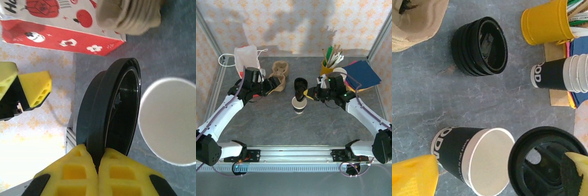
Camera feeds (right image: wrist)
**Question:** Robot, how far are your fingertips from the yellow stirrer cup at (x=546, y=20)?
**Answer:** Around 405 mm to the yellow stirrer cup at (x=546, y=20).

